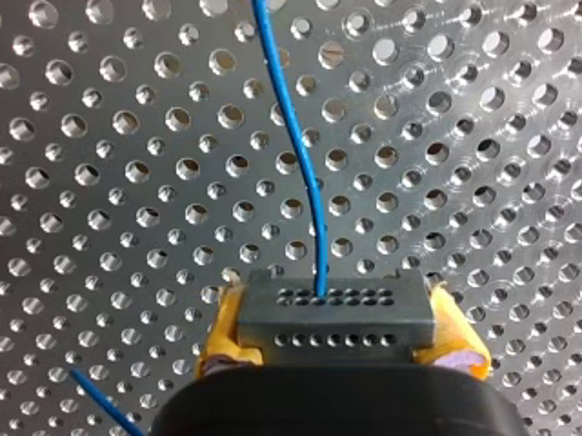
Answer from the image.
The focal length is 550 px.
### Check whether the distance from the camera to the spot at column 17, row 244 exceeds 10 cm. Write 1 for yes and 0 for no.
1

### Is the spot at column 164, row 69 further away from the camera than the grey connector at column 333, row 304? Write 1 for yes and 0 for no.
1

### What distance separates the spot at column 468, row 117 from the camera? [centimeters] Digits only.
21.0

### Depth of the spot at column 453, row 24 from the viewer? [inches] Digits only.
7.7

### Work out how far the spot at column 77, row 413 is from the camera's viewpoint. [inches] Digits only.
11.0

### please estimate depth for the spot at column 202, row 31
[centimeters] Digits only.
20.0

